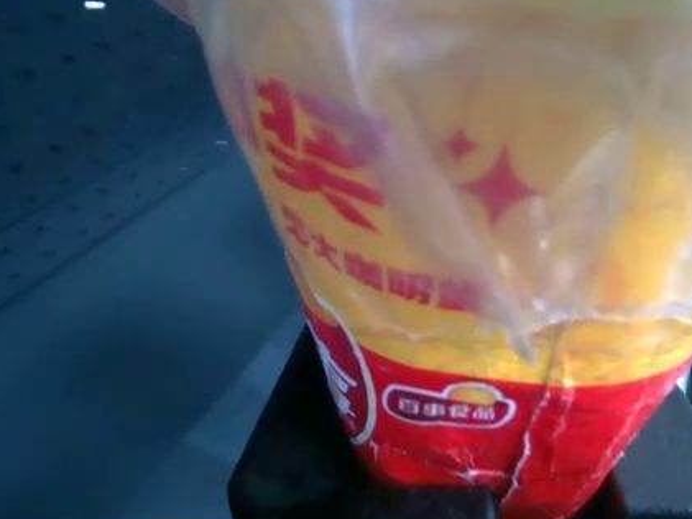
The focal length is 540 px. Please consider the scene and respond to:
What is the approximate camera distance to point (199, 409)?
1.060 ft

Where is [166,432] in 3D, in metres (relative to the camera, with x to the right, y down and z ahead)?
(-0.096, 0.095, 0.310)

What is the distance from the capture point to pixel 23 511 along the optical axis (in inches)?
10.94

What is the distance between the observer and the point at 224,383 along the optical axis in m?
0.338

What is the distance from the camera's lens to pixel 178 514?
283 millimetres

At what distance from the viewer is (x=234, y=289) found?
390mm

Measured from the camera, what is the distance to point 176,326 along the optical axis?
361 mm

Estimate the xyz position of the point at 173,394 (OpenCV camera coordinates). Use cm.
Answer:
(-9.8, 7.8, 32.6)

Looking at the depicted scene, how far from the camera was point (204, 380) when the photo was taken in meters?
0.337

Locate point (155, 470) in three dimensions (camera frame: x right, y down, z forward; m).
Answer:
(-0.097, 0.109, 0.295)

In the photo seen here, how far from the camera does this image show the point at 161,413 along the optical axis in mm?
317

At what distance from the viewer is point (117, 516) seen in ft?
0.916
